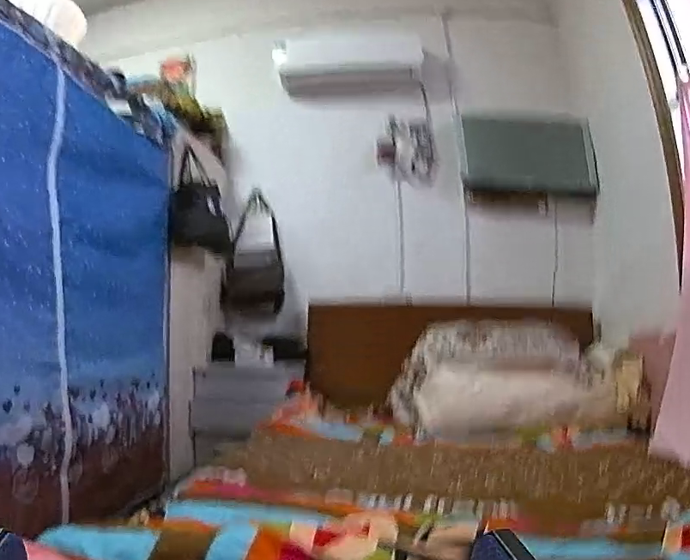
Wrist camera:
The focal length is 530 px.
<question>From this vantage point, how far off is the surface at (689,273), in m? A rough figure will do.</question>
<answer>1.5 m</answer>
<question>Let me know the depth of the surface at (142,357). I need it in m. A rough figure will do.</question>
<answer>1.7 m</answer>
<question>The surface at (250,307) — depth, in m? A rough figure will do.</question>
<answer>2.7 m</answer>
<question>Can you tell me whether the surface at (298,416) or the surface at (39,269) is closer to the camera?</question>
<answer>The surface at (39,269)</answer>
